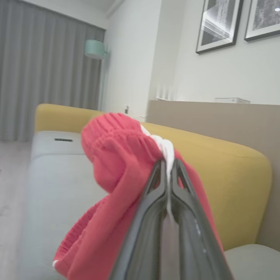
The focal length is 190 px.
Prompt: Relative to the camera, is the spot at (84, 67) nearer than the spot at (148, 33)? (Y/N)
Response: N

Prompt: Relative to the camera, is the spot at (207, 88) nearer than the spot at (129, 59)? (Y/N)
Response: Y

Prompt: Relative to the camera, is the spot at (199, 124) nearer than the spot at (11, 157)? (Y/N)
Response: Y

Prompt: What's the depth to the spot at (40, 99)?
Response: around 3.32 m

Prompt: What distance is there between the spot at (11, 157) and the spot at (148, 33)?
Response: around 2.11 m

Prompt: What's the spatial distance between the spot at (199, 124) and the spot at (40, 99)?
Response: around 2.92 m

